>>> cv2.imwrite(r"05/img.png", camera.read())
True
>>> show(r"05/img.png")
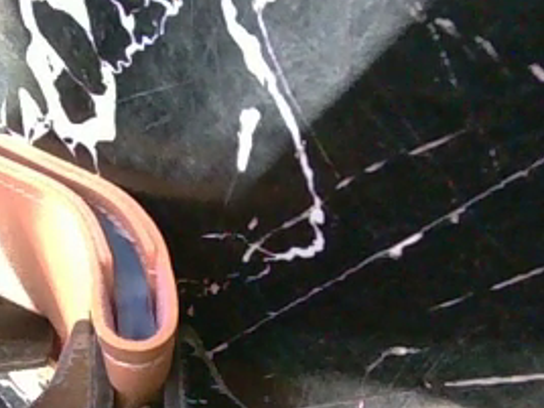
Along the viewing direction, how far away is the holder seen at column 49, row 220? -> 13.6 centimetres
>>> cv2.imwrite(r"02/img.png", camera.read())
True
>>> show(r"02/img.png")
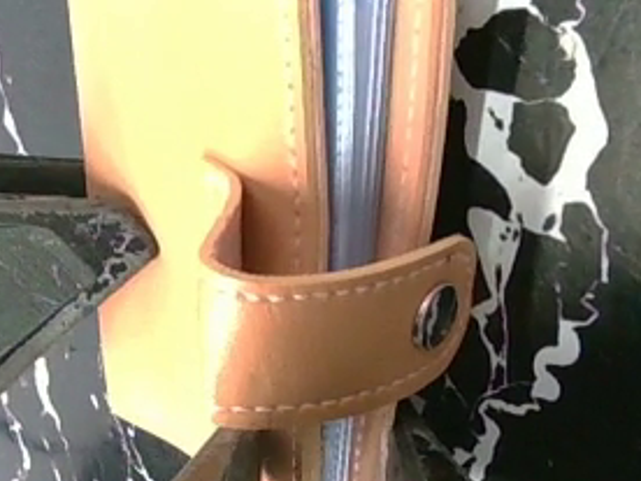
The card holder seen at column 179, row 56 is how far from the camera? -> 13.3 centimetres
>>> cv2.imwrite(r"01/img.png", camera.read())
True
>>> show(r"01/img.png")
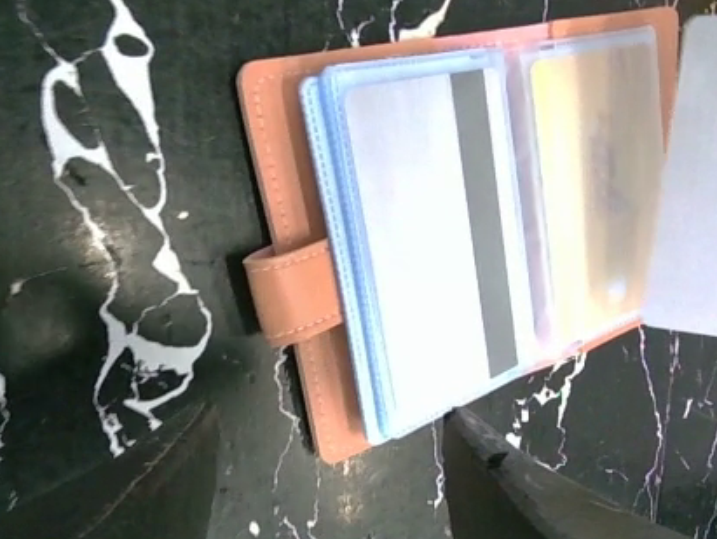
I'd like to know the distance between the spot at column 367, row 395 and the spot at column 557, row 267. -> 7.8 centimetres
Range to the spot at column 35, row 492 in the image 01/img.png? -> 14.4 centimetres
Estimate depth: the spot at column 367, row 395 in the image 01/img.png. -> 17.3 centimetres
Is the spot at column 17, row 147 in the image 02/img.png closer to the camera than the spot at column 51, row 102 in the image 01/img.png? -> No
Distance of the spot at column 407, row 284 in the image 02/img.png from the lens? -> 11.4 centimetres
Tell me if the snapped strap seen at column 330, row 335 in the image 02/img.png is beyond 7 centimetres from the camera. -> Yes
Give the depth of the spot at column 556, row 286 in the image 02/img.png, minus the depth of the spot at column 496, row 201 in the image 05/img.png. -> 3.5 centimetres
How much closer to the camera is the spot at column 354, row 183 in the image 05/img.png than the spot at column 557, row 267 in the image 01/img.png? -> 11.6 centimetres
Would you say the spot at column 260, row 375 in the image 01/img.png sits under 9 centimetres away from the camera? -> No
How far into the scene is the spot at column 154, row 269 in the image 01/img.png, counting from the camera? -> 15.6 centimetres
